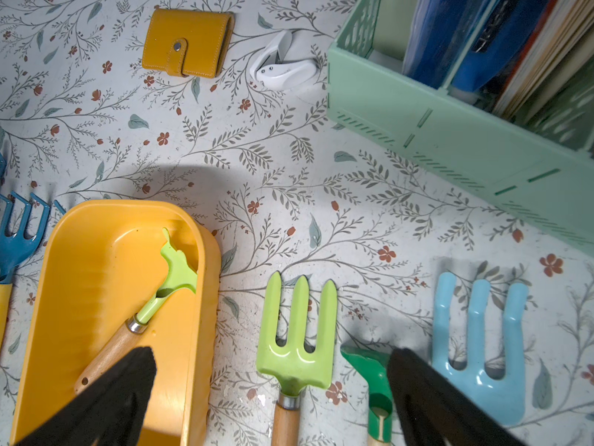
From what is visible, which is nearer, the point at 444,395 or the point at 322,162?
the point at 444,395

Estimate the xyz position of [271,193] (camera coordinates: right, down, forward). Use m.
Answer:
(-0.029, -0.030, 0.271)

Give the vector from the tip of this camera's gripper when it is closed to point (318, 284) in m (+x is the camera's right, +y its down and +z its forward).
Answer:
(0.028, 0.007, 0.157)

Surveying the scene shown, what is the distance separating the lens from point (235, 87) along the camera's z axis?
294mm

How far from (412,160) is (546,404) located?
0.21 m

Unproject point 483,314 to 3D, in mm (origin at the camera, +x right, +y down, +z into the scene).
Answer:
(156, 72, 229)

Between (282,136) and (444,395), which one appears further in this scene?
(282,136)

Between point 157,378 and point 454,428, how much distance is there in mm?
283

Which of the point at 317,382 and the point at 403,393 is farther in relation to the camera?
the point at 317,382

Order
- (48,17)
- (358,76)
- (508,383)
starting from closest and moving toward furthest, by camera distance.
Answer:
(358,76)
(508,383)
(48,17)

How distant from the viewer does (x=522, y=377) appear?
0.715 ft

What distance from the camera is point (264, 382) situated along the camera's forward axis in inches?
9.63

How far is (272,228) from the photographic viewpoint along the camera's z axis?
265mm

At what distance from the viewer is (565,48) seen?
0.599 feet

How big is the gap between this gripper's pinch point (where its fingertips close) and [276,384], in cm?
17.7

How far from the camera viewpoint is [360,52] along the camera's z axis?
0.25 metres

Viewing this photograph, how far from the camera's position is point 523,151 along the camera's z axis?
17.3cm

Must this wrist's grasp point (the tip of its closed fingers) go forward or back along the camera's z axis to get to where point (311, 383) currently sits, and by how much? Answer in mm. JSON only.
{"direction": "forward", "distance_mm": 140}

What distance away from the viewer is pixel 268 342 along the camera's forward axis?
24.3 cm

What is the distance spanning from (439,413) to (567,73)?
0.799 feet

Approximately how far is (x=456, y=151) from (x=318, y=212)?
0.12 m

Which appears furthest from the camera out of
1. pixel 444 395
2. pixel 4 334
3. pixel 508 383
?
pixel 4 334

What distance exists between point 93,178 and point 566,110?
467mm

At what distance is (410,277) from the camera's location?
24.4 centimetres

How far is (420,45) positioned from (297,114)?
4.95 inches

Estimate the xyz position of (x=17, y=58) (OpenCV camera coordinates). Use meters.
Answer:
(-0.437, -0.239, 0.345)

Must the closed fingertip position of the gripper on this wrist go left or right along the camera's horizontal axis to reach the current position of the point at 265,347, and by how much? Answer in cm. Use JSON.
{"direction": "left", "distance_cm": 2.3}
